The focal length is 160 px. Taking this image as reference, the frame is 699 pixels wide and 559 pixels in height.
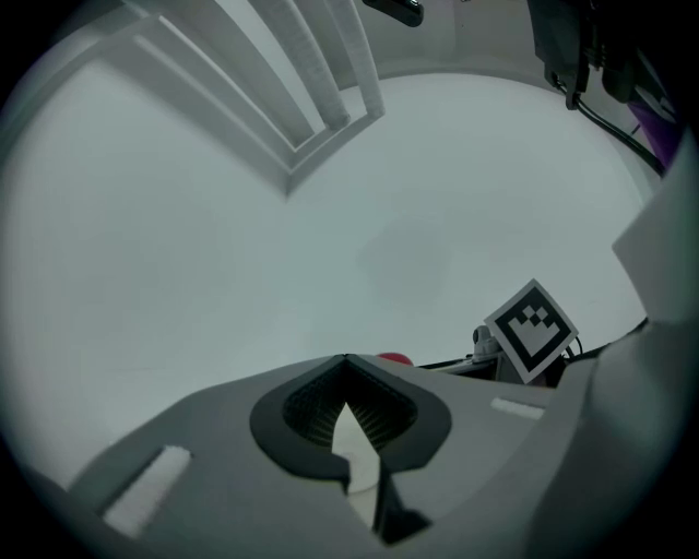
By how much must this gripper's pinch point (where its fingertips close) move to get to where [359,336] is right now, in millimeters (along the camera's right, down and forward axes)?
(29, 144, 436)

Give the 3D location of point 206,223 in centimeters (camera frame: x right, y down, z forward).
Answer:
(-41.5, -16.4, 38.1)

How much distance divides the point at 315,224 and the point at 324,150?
428 mm

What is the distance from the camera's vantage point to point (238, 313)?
0.483 metres

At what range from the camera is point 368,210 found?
0.584 meters

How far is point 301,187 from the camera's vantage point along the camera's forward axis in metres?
0.708

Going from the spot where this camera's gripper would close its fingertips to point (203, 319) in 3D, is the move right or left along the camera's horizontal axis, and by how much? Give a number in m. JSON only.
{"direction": "left", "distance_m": 0.410}

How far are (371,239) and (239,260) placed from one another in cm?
46.2

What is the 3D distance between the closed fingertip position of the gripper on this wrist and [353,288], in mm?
461

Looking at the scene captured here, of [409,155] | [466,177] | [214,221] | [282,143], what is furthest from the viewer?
[282,143]

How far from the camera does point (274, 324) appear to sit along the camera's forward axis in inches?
25.16

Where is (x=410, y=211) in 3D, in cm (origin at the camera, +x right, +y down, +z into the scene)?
(21.3, -23.8, 53.3)

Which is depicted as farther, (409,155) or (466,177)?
(409,155)

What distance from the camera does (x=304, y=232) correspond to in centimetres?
66.6

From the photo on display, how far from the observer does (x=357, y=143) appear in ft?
2.124

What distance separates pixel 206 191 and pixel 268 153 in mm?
384

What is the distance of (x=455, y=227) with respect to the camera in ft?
1.557

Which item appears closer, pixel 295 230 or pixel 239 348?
pixel 239 348

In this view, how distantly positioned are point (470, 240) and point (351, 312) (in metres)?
0.465

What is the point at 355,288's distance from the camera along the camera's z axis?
22.38 inches

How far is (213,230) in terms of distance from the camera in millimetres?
404

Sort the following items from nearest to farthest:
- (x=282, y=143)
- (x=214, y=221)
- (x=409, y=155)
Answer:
(x=214, y=221) → (x=409, y=155) → (x=282, y=143)

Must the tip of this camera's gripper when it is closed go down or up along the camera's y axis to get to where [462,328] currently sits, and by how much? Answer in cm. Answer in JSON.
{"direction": "down", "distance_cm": 10.0}

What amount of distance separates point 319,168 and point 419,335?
32.36 inches

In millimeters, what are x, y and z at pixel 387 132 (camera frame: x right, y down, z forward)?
(176, -680, 605)

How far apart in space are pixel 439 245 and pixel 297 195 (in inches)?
25.24

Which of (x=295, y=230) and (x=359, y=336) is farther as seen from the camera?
(x=295, y=230)
